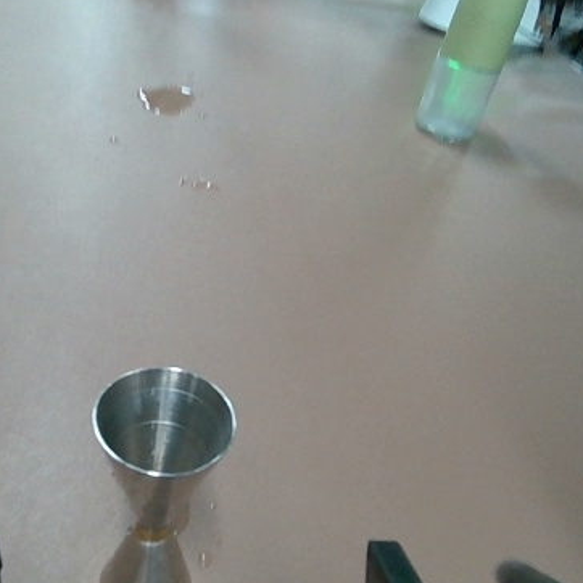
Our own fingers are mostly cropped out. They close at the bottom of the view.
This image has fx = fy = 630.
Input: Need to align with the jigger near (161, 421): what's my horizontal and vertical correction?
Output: 0.5 inches to the left / 1.0 inches up
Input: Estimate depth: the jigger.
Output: Approx. 9.1 inches
